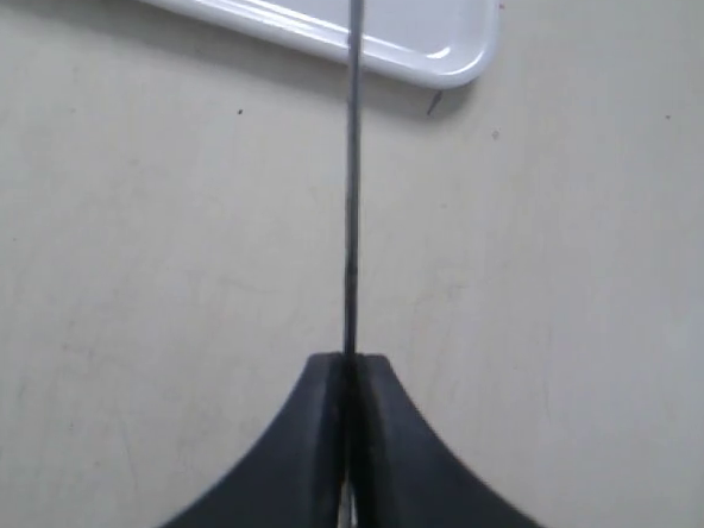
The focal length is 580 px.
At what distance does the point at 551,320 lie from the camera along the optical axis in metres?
0.253

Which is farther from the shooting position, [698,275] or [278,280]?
[698,275]

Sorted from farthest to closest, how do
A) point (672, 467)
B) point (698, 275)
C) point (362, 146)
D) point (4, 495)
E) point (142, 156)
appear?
point (698, 275)
point (672, 467)
point (362, 146)
point (142, 156)
point (4, 495)

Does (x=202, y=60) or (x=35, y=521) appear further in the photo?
(x=202, y=60)

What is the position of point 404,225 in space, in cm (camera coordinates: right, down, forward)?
(2.1, -1.6, 23.7)

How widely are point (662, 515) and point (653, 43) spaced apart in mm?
229

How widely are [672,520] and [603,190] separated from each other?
14.6 centimetres

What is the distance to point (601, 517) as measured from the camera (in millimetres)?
245

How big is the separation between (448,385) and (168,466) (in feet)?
0.348

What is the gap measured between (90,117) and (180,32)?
0.047m

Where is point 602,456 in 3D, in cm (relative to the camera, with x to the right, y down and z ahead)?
(10.4, 8.0, 25.0)

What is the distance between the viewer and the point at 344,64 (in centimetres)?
23.9

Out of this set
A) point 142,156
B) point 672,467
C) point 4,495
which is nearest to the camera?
point 4,495

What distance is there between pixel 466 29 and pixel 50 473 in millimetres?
234

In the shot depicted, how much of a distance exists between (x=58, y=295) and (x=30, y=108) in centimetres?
6.4

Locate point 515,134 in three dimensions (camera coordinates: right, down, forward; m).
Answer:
(0.074, -0.058, 0.264)

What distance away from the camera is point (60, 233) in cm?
19.2

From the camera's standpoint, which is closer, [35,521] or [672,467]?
[35,521]

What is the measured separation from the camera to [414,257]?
9.29 inches

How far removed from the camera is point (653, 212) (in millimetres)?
286

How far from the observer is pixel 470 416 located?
232mm

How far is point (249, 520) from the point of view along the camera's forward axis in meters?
0.065

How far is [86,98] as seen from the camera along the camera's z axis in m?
0.202
